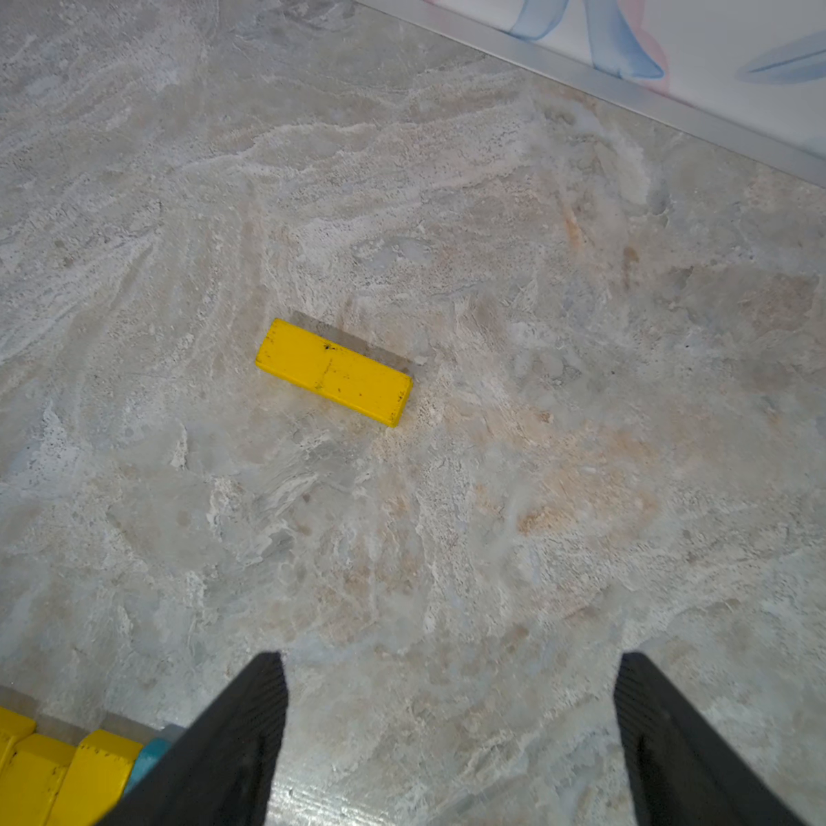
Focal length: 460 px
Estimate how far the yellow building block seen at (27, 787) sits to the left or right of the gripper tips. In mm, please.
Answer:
left: 215 mm
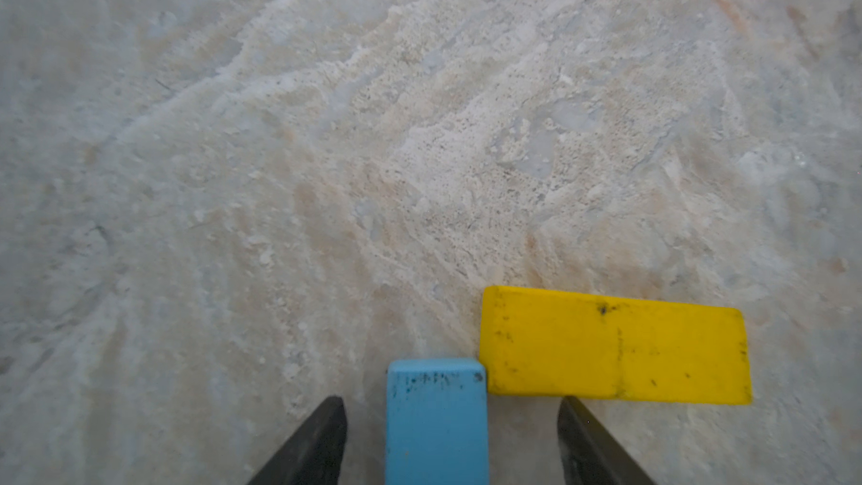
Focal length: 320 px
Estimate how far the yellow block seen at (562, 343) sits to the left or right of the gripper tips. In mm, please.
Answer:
right: 34 mm
